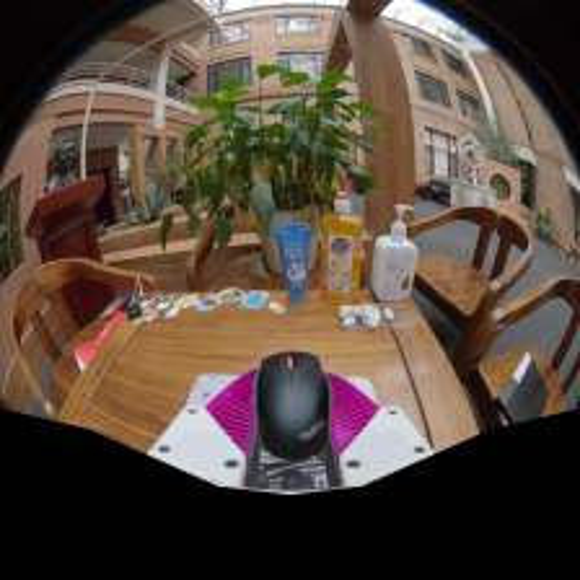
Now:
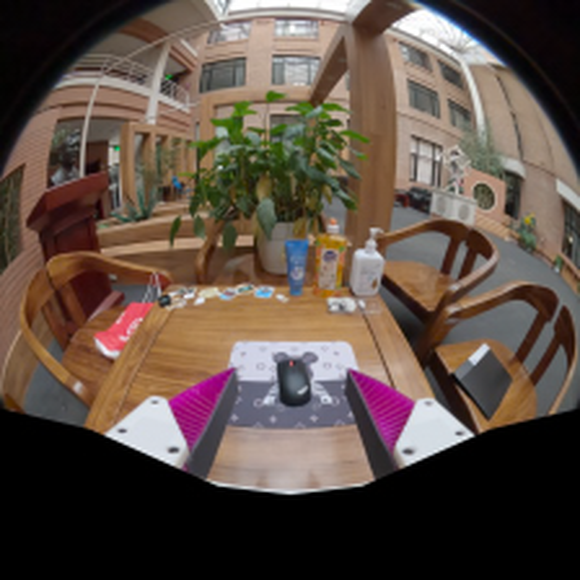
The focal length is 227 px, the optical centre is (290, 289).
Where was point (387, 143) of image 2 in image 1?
[402, 125]
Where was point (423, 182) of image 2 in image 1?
[440, 175]
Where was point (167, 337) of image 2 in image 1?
[124, 361]
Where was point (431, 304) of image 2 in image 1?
[467, 306]
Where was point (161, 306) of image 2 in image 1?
[130, 319]
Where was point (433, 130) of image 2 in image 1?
[446, 121]
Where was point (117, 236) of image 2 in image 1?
[122, 241]
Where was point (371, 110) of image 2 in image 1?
[381, 90]
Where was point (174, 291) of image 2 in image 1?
[149, 299]
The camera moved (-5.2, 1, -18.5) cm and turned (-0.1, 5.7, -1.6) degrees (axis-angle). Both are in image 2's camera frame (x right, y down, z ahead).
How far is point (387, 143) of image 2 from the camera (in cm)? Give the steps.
In image 1: (402, 125)
Lens distortion: too large to triangulate
Depth by eye: about 130.5 cm
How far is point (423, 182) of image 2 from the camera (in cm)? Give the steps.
In image 1: (440, 175)
Lens distortion: too large to triangulate
Depth by eye: about 613.8 cm
